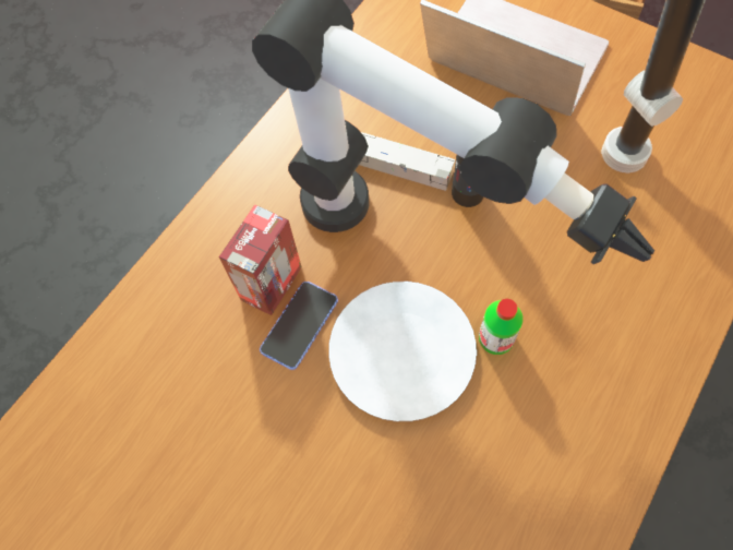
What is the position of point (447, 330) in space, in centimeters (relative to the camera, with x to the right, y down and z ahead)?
(13.5, 9.1, 116.6)

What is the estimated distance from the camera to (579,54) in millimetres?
1403

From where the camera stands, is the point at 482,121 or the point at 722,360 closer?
the point at 482,121

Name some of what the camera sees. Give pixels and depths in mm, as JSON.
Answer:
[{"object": "laptop", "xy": [513, 54], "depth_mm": 1237}, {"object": "bottle", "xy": [501, 326], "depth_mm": 1065}, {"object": "phone", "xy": [299, 325], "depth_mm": 1181}, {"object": "box", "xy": [262, 259], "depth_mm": 1059}]

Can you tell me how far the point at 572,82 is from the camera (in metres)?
1.227

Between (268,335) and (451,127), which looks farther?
(268,335)

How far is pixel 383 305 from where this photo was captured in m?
1.189

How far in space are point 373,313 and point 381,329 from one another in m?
0.029

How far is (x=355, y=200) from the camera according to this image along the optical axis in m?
1.250

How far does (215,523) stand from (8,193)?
56.39 inches

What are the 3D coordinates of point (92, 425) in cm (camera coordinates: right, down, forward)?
(-43.3, 23.7, 113.2)

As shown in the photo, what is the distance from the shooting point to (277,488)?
1078 millimetres

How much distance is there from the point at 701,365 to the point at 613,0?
1.007 m

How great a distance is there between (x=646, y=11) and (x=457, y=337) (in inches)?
66.09

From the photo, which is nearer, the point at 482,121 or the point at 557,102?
the point at 482,121

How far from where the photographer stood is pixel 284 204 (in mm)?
1292

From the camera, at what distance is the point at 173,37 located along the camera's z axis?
7.584 feet

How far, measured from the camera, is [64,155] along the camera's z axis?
212.7 centimetres
